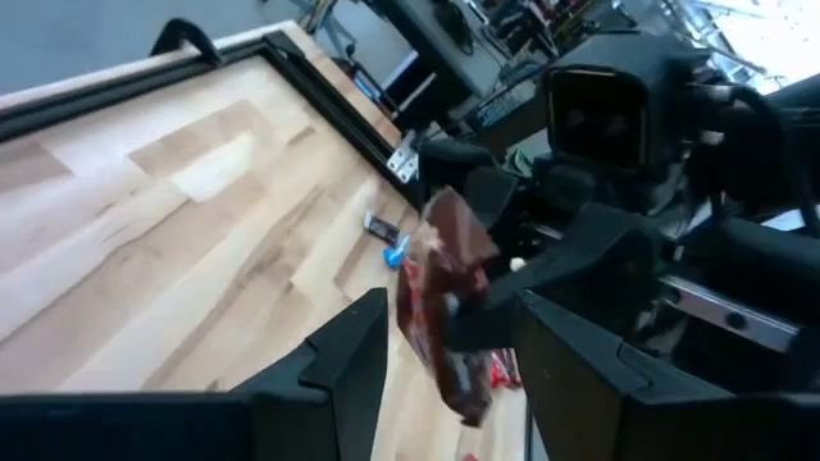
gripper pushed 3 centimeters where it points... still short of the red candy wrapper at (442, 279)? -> no
